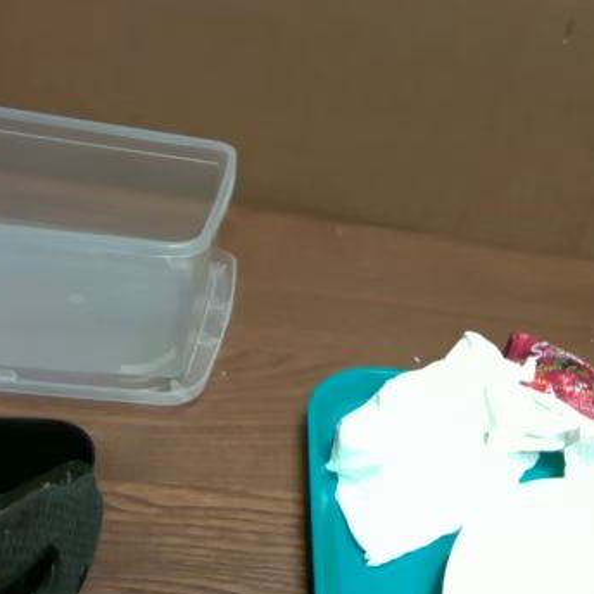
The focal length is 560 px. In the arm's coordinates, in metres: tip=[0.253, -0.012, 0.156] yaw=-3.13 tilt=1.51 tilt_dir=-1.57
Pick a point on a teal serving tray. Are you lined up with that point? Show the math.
Teal serving tray: pixel (413, 572)
Spot straight below the gripper: below the image
Gap right in the image ≈ 0.054 m
Gap up in the image ≈ 0.101 m
Image right, in the arm's axes = (cos(yaw), sin(yaw)) = (cos(-3.13), sin(-3.13)) = (-1.000, -0.012)
Image up, in the arm's axes = (-sin(yaw), cos(yaw)) = (0.012, -1.000)
Move = gap right × image right + gap up × image up = 0.054 × (-1.000, -0.012) + 0.101 × (0.012, -1.000) = (-0.053, -0.102) m
New position = tip + move = (0.253, -0.012) + (-0.053, -0.102) = (0.200, -0.114) m
Length of the move = √((-0.053)² + (-0.102)²) = 0.115 m
Lined up (within 0.02 m)? 0.115 ≥ 0.02, so no
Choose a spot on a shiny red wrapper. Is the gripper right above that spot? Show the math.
Shiny red wrapper: pixel (570, 380)
Spot straight below the gripper: below the image
Gap right in the image ≈ 0.161 m
Gap up in the image ≈ 0.231 m
Image right, in the arm's axes = (cos(yaw), sin(yaw)) = (cos(-3.13), sin(-3.13)) = (-1.000, -0.012)
Image up, in the arm's axes = (-sin(yaw), cos(yaw)) = (0.012, -1.000)
Move = gap right × image right + gap up × image up = 0.161 × (-1.000, -0.012) + 0.231 × (0.012, -1.000) = (-0.158, -0.233) m
New position = tip + move = (0.253, -0.012) + (-0.158, -0.233) = (0.095, -0.245) m
Length of the move = √((-0.158)² + (-0.233)²) = 0.282 m
Lined up (within 0.02 m)? 0.282 ≥ 0.02, so no
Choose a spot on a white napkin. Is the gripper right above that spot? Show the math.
White napkin: pixel (441, 442)
Spot straight below the gripper: below the image
Gap right in the image ≈ 0.070 m
Gap up in the image ≈ 0.172 m
Image right, in the arm's axes = (cos(yaw), sin(yaw)) = (cos(-3.13), sin(-3.13)) = (-1.000, -0.012)
Image up, in the arm's axes = (-sin(yaw), cos(yaw)) = (0.012, -1.000)
Move = gap right × image right + gap up × image up = 0.070 × (-1.000, -0.012) + 0.172 × (0.012, -1.000) = (-0.068, -0.173) m
New position = tip + move = (0.253, -0.012) + (-0.068, -0.173) = (0.185, -0.185) m
Length of the move = √((-0.068)² + (-0.173)²) = 0.186 m
Lined up (within 0.02 m)? 0.186 ≥ 0.02, so no
